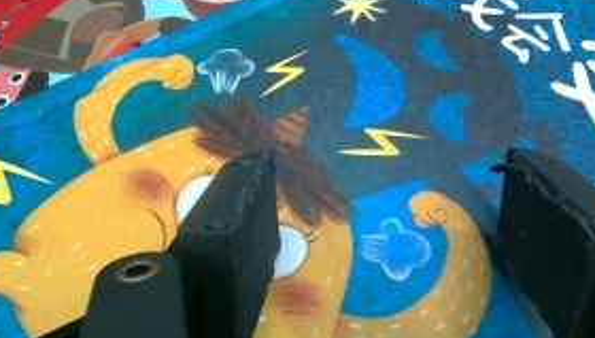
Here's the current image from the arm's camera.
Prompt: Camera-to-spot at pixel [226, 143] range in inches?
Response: 4.9

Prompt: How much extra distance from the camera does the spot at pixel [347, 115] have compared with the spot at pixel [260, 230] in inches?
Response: 1.7

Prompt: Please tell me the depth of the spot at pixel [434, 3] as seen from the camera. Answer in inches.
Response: 5.7

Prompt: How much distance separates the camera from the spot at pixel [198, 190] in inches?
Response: 4.7

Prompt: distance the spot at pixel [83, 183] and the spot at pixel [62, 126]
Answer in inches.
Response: 0.8

